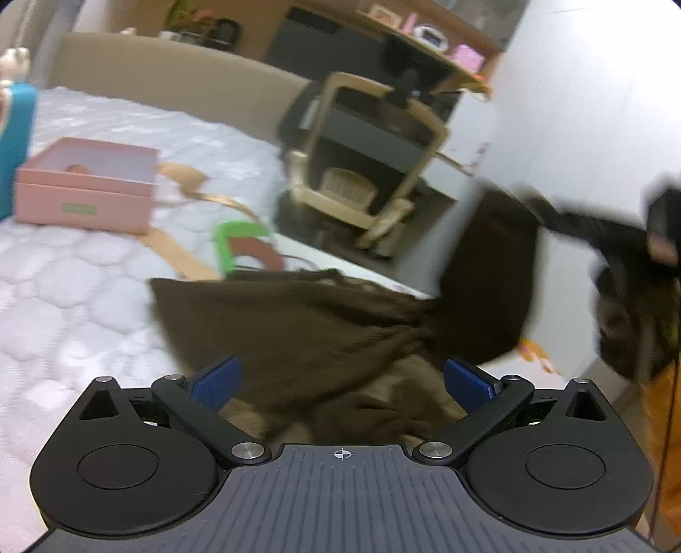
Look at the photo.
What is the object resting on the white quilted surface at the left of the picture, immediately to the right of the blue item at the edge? It is a pink rectangular box.
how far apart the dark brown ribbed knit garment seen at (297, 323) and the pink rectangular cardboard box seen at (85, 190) 29.4 cm.
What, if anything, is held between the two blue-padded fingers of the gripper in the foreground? The fingers are spread wide apart, and nothing appears to be held between them.
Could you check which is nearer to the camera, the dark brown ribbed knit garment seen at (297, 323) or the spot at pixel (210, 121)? The dark brown ribbed knit garment seen at (297, 323).
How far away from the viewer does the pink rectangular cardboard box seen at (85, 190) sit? 27.0 cm.
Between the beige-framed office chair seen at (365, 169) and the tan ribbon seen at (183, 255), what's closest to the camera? The tan ribbon.
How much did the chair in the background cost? The price of the chair cannot be determined from the photograph.
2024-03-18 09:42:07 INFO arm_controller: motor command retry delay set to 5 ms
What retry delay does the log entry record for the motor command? 5 ms
